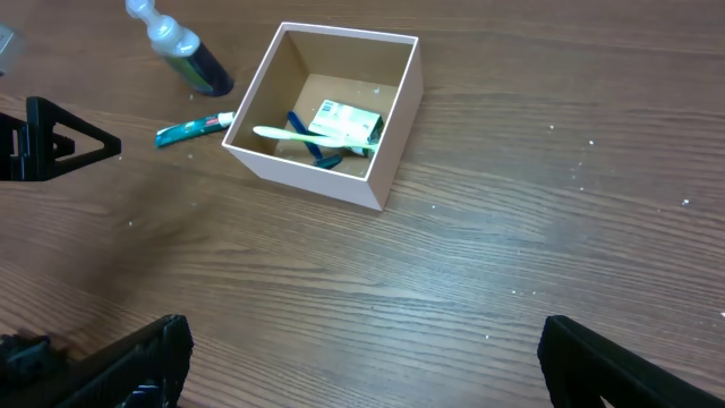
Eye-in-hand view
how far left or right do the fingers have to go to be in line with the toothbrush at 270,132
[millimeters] Left by 118mm
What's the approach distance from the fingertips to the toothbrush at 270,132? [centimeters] Approx. 39cm
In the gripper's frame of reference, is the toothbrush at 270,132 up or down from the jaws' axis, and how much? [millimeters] Down by 43mm
